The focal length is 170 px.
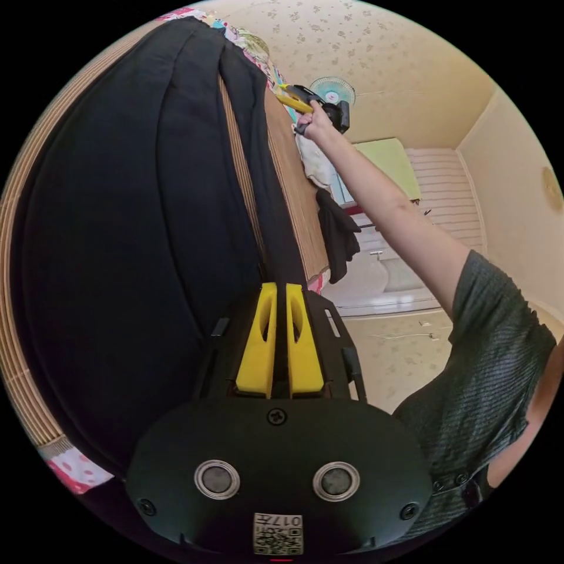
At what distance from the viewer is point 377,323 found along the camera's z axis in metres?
1.717

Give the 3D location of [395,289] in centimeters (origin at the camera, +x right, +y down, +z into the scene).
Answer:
(191.8, 1.9, 248.1)

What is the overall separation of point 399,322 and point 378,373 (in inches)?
34.26

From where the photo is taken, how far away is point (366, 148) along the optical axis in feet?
5.971

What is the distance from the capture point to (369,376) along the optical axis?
1.022 m

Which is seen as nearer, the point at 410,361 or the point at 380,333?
the point at 410,361

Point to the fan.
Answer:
[332, 91]

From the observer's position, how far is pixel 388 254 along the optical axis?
2410 mm

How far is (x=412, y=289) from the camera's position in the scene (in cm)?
234.7

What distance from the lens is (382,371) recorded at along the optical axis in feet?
3.336

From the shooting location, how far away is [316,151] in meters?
0.666

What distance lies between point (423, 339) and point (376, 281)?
158.7 centimetres

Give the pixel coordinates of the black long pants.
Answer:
(134,235)

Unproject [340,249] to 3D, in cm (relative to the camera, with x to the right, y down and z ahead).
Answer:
(30.7, -21.1, 86.1)

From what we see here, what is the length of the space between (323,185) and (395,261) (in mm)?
2276

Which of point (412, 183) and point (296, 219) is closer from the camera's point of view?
point (296, 219)

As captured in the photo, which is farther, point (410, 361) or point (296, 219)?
point (410, 361)

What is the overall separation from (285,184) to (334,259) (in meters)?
0.472

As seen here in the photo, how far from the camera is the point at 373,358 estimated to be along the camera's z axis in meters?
1.194
